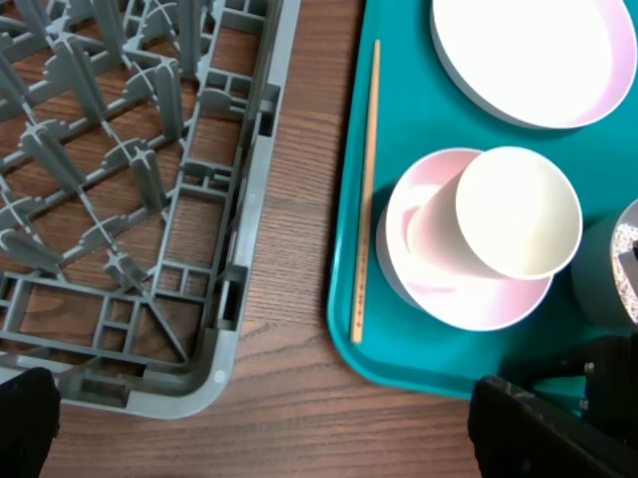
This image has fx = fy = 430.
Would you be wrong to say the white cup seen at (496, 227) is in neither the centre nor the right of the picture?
Yes.
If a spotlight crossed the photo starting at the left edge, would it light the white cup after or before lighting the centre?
After.
